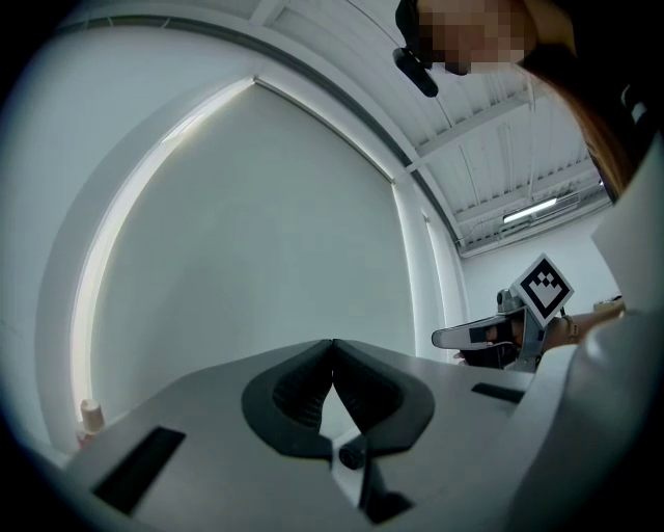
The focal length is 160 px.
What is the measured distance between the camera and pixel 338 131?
113.0 cm

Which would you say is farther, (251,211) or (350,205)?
(350,205)

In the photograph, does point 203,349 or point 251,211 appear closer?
point 203,349

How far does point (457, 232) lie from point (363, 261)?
11.193 feet

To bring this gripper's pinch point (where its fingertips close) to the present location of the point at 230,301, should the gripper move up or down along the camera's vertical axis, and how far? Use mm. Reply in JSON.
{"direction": "down", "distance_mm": 48}

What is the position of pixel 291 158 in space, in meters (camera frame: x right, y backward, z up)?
(-0.211, -0.697, 0.546)

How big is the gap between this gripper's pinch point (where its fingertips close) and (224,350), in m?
0.40

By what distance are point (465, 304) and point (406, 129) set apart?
10.353 ft

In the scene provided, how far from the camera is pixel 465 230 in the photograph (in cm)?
303.7

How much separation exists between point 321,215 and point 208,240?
49.0cm

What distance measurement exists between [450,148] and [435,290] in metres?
1.71

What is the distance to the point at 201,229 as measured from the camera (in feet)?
1.22

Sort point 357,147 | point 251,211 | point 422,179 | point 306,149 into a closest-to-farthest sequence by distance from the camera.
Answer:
point 251,211, point 306,149, point 357,147, point 422,179

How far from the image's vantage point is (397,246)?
4.121 feet

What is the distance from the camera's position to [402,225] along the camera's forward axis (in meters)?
1.47

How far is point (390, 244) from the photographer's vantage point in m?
1.16

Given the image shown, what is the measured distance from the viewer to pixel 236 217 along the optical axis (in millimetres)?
451

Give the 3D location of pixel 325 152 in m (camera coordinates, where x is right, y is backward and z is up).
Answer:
(-0.048, -0.931, 0.769)

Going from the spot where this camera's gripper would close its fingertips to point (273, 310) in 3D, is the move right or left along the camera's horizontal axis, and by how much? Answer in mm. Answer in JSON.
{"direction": "left", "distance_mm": 191}

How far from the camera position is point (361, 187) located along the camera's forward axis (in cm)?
111.8

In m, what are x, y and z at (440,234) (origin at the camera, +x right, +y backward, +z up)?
(1.738, -2.206, 0.497)

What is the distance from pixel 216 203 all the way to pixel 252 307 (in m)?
0.35

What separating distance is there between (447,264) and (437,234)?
0.53m

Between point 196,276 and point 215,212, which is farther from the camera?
point 215,212

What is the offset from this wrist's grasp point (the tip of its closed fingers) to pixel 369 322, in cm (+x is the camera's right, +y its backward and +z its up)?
(18.2, -64.4, -23.8)

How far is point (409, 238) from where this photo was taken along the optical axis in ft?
4.55

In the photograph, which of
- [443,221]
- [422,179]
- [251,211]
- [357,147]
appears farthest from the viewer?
[443,221]
